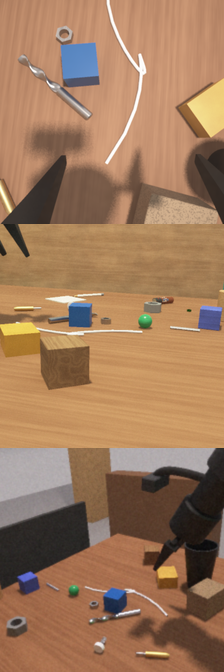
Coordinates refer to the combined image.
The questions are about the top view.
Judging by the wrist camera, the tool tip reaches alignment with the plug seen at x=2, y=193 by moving down.
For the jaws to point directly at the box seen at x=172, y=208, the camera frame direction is down.
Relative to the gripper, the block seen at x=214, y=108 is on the right.
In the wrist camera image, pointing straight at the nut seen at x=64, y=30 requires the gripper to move up.
